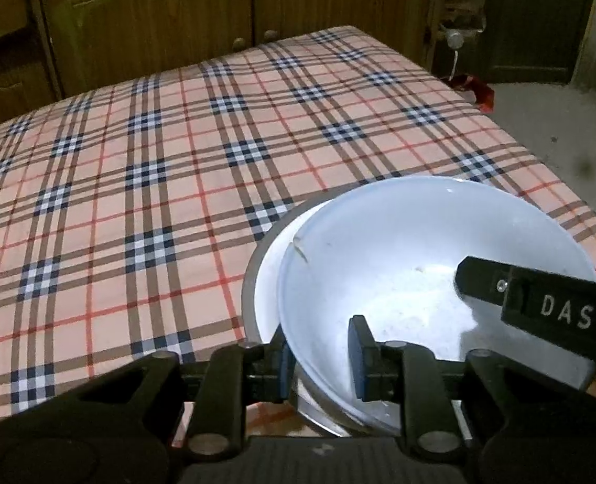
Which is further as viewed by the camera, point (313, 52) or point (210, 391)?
point (313, 52)

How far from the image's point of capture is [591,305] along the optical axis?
0.082m

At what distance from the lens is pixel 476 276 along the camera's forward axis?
0.163m

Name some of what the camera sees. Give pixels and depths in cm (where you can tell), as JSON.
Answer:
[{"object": "white-lined metal dish", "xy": [270, 263]}, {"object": "pale blue round bowl", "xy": [412, 268], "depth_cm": 18.6}]

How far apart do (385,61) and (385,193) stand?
16.57 inches

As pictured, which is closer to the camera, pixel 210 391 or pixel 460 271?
pixel 210 391

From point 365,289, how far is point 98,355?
0.171 m

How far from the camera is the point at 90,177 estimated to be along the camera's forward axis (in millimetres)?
346

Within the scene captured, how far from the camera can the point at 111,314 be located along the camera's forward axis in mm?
241

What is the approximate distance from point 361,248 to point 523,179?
245 millimetres

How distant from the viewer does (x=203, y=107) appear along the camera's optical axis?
427mm

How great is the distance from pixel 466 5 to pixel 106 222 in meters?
0.994

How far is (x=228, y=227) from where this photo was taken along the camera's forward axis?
0.298 m

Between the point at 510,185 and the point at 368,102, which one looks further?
the point at 368,102

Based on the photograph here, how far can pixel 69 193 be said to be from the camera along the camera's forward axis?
331 millimetres

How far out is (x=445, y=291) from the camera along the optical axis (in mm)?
182

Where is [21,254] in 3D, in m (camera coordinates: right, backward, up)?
(-0.241, -0.279, -0.011)

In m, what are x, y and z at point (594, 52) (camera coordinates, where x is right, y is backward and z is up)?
(1.633, -1.531, 1.067)
